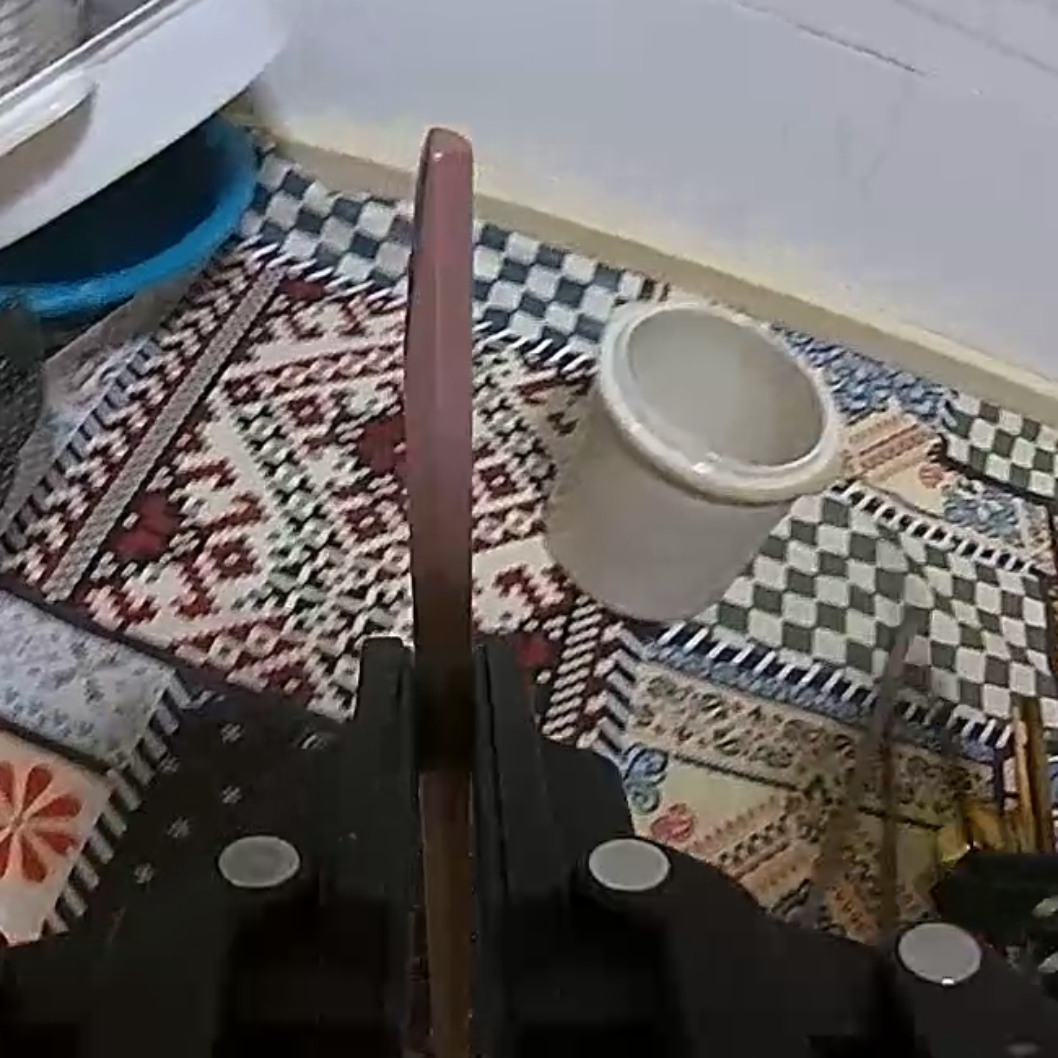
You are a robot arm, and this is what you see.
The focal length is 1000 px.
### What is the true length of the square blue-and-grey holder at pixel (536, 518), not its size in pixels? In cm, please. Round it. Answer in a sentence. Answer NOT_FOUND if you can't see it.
NOT_FOUND

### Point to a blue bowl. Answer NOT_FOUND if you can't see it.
(119, 248)

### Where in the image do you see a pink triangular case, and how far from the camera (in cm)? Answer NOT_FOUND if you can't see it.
NOT_FOUND

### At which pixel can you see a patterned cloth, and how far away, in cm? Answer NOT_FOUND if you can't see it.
(251, 477), 39 cm

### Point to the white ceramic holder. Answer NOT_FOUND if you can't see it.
(692, 459)

